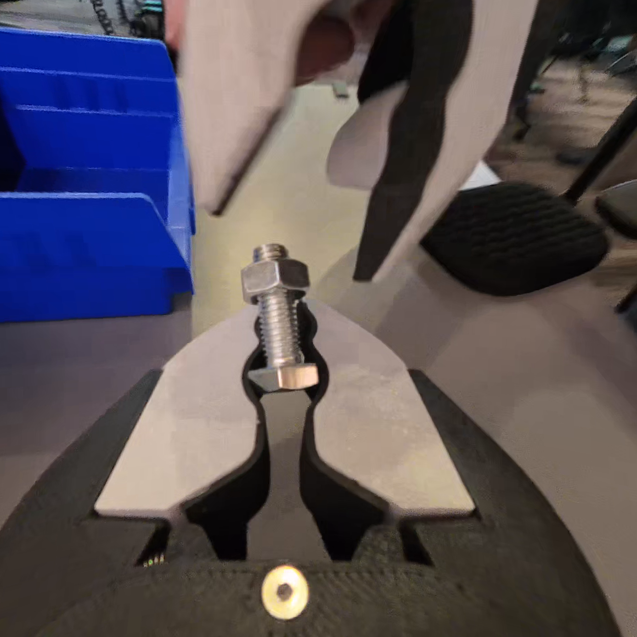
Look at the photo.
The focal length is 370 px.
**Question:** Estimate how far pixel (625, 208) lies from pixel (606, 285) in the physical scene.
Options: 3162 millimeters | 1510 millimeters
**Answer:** 1510 millimeters

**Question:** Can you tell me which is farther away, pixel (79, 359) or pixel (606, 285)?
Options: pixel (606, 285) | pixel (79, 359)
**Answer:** pixel (606, 285)

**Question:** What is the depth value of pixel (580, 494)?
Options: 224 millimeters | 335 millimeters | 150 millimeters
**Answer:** 224 millimeters

